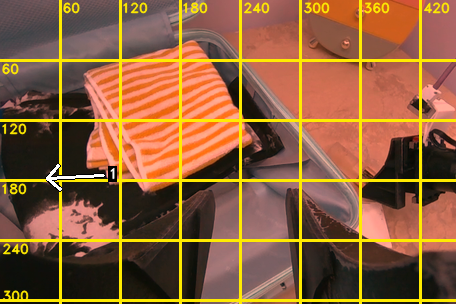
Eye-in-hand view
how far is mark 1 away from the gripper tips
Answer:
The fingertips are 0.316 m from mark 1.
